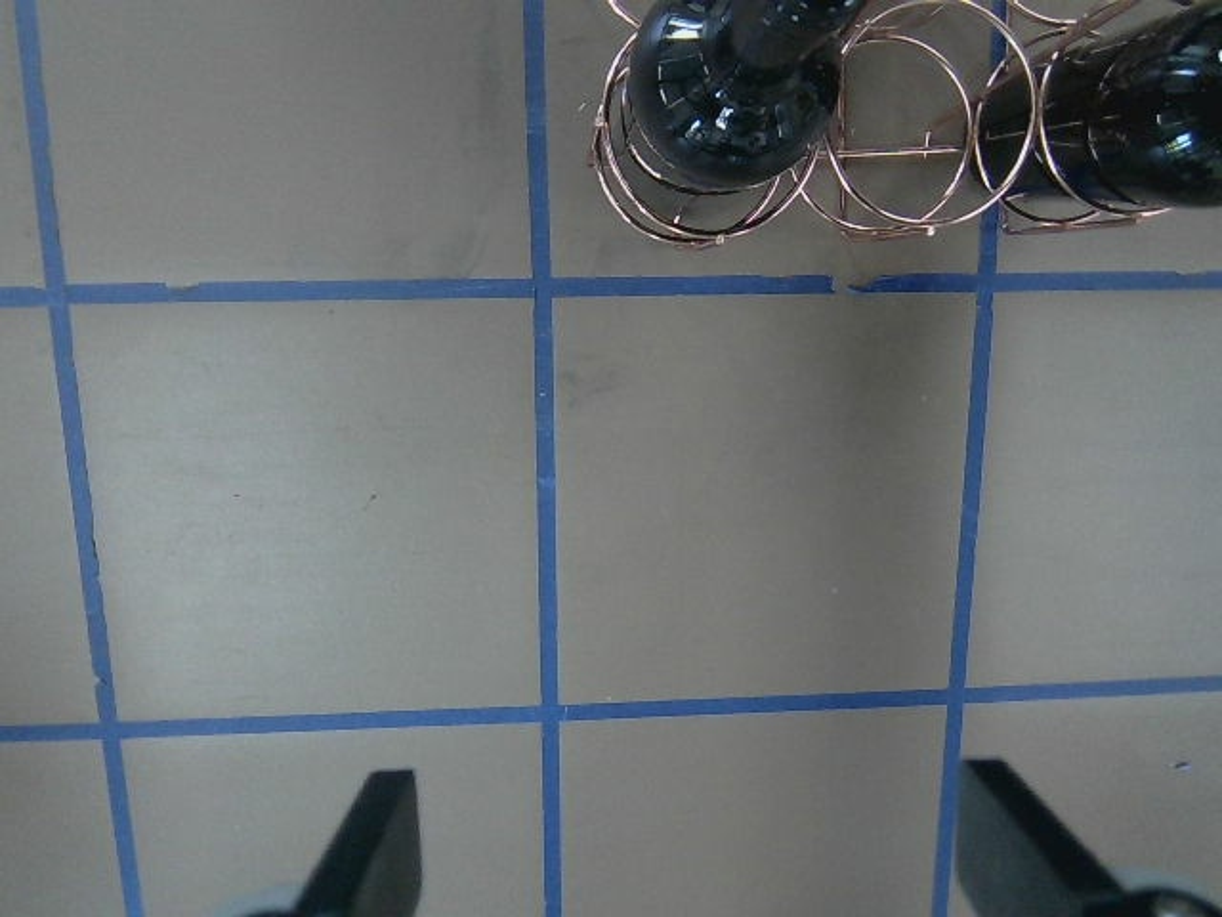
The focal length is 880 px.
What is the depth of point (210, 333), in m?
0.45
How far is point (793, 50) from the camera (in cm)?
23.0
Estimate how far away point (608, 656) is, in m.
0.50
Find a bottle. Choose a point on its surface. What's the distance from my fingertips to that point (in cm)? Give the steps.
Where the fingertips would meet: pixel (682, 785), depth ≈ 16.0 cm
Bottle: pixel (732, 77), depth ≈ 26.4 cm
Forward = object depth - fingertip depth = 26.4 - 16.0 = 10.4 cm
Right of the fingertips ≈ 2.2 cm
Down from the fingertips ≈ -17.2 cm
Total distance = √(forward² + right² + down²) = √(10.4² + 2.2² + (-17.2)²) = 20.2 cm
